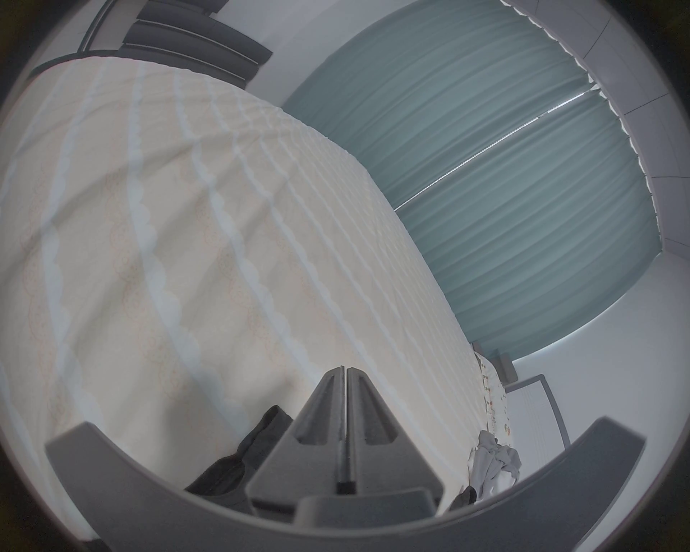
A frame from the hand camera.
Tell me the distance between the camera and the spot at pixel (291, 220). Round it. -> Approximately 25 cm.
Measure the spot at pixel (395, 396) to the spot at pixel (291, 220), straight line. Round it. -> I get 29 cm.
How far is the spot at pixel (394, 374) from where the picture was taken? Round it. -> It's 26 cm away.
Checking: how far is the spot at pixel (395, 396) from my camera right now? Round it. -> It's roughly 23 cm from the lens.
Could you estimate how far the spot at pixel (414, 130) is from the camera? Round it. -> About 119 cm.
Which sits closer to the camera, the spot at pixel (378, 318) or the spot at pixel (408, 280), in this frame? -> The spot at pixel (378, 318) is closest.
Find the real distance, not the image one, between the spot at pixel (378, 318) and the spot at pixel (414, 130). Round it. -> It's about 158 cm.
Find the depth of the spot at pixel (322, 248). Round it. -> Around 27 cm.
